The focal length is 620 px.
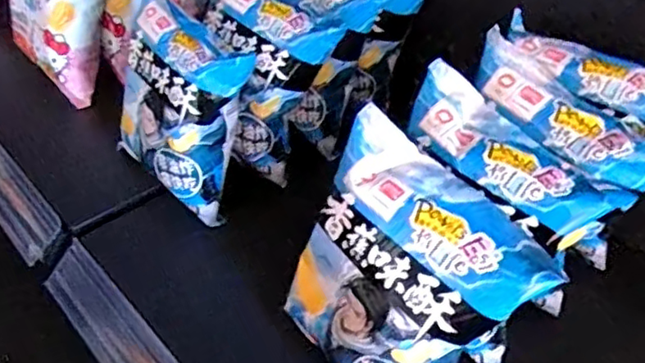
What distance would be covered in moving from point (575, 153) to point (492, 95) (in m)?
0.063

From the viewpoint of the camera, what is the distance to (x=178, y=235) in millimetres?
533

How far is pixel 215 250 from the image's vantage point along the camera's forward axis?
54.9cm

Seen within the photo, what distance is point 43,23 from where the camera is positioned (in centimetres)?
55.2

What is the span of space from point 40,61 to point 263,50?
0.850 ft

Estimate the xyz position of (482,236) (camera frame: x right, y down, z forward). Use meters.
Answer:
(0.080, 0.028, 0.337)

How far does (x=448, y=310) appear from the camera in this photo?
34.1 cm

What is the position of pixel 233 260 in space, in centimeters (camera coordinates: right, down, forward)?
(-8.1, 7.1, 55.7)

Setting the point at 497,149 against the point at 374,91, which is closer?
the point at 497,149

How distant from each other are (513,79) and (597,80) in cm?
6.3

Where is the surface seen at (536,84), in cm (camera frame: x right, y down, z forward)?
(13.6, -6.4, 43.0)

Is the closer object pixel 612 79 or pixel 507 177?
pixel 507 177

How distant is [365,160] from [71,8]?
0.347m

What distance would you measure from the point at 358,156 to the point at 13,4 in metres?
0.420

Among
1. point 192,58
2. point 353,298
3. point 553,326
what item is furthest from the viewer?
point 553,326

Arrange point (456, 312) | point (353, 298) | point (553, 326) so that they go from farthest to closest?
point (553, 326) → point (353, 298) → point (456, 312)

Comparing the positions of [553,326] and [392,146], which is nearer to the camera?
[392,146]

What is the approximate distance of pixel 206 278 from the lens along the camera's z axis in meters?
0.555

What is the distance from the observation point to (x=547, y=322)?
54.0 cm

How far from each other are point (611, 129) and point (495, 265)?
136mm

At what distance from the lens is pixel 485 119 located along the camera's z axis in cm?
40.9

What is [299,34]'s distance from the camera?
0.476 m

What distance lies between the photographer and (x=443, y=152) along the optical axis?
39.4 centimetres
